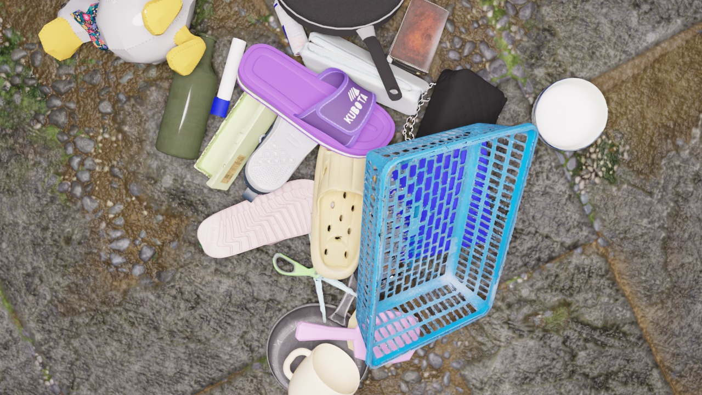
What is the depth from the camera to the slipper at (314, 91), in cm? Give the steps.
Edges: (248, 48), (385, 145)
True size across the view ~ 25.9 cm
Size in pixels = sqrt((385 - 248)**2 + (145 - 48)**2) = 168 px
Focal length ~ 500 px
Depth = focal length * true size / size in pixels = 500 * 25.9 / 168 = 77.1 cm
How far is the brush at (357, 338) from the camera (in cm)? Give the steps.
Edges: (295, 332), (414, 350)
True size across the view ~ 20.1 cm
Size in pixels = sqrt((414 - 295)**2 + (350 - 332)**2) = 120 px
Depth = focal length * true size / size in pixels = 500 * 20.1 / 120 = 83.8 cm
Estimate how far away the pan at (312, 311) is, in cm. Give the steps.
Edges: (355, 272), (284, 387)
True size across the view ~ 23.9 cm
Size in pixels = sqrt((355 - 284)**2 + (387 - 272)**2) = 135 px
Depth = focal length * true size / size in pixels = 500 * 23.9 / 135 = 88.5 cm
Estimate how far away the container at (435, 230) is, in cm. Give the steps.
Edges: (531, 124), (369, 366)
True size across the view ~ 43.1 cm
Size in pixels = sqrt((531 - 369)**2 + (366 - 124)**2) = 291 px
Depth = focal length * true size / size in pixels = 500 * 43.1 / 291 = 74.1 cm
